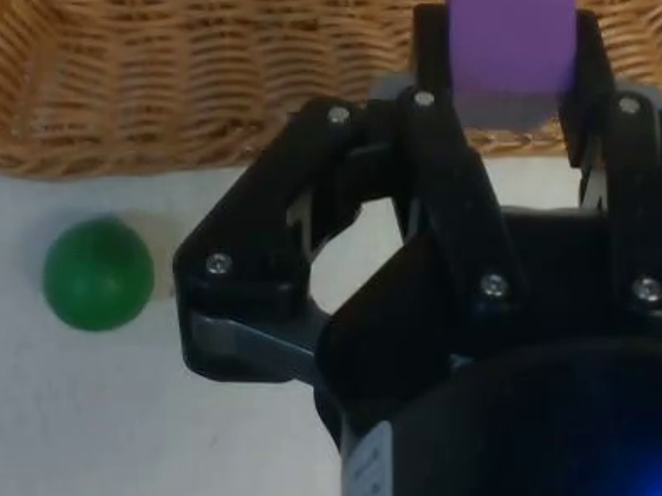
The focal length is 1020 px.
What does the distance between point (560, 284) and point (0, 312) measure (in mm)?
336

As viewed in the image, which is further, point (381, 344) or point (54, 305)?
point (54, 305)

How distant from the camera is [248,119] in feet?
1.109

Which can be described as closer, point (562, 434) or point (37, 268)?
point (562, 434)

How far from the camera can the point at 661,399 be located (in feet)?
0.375

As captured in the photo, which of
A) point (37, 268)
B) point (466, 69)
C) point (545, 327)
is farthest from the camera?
point (37, 268)

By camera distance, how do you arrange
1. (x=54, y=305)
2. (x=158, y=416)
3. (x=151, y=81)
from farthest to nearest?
(x=158, y=416), (x=54, y=305), (x=151, y=81)

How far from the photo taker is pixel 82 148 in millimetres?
335

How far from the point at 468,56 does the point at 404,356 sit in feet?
0.287

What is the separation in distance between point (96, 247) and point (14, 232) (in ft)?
0.145

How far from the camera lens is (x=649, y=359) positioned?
119 mm

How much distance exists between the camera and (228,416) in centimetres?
47.0

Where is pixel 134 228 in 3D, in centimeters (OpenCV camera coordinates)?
(-7.9, -0.8, 41.6)

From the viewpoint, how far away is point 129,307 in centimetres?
39.8

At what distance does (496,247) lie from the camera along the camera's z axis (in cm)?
14.4

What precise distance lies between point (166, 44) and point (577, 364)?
0.272 metres

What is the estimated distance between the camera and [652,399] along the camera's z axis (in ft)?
0.375

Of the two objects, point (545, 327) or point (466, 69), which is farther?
point (466, 69)

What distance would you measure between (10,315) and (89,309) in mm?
60

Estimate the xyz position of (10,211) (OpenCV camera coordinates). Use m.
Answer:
(-0.127, -0.014, 0.408)

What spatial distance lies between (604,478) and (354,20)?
28.3 cm

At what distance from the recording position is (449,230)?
0.148 metres

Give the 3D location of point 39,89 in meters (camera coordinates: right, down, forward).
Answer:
(-0.098, -0.054, 0.347)
